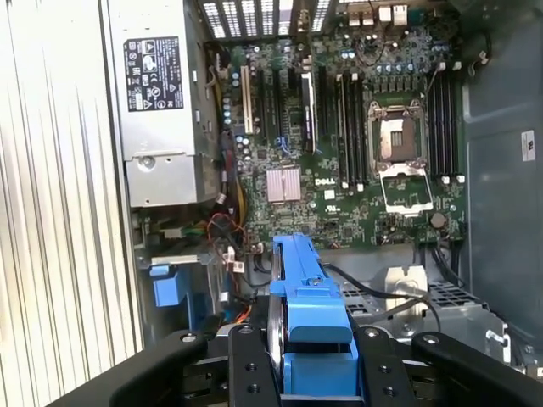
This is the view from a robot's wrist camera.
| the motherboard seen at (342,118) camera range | 44.7 cm |
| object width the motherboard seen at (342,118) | 30.7 cm |
